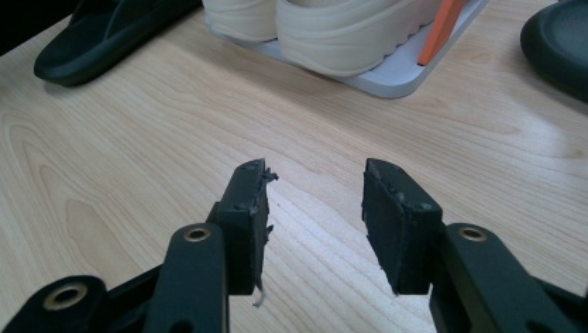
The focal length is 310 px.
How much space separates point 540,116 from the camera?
19.7cm

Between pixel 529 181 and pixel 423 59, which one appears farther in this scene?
pixel 423 59

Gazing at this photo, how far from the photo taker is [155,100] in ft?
0.929

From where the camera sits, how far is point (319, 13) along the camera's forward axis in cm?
19.8

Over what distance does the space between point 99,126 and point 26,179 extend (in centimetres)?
7.2

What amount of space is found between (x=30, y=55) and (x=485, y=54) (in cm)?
51.0

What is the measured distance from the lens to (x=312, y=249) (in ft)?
0.578

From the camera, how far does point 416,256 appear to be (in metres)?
0.075

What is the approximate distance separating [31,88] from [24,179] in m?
0.146

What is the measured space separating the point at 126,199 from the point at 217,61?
15.7 cm

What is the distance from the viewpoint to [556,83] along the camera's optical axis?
8.23 inches

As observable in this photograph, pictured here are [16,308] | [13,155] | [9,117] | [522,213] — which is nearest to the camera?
[522,213]

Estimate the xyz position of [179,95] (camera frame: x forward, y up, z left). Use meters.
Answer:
(0.281, 0.066, 0.105)

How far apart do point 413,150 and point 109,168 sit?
23.1cm

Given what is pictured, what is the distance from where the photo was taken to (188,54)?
0.317 m

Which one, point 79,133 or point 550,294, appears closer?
point 550,294

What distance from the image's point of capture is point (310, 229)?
183mm

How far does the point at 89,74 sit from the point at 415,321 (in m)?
0.362

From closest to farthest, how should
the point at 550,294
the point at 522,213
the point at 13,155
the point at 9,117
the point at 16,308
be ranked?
the point at 550,294 < the point at 522,213 < the point at 16,308 < the point at 13,155 < the point at 9,117

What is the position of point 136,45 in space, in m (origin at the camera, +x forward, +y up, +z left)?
(0.342, 0.136, 0.178)

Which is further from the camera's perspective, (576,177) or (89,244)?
(89,244)

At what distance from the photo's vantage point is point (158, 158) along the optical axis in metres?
0.240

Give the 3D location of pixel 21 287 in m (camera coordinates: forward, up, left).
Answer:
(0.198, -0.079, 0.178)
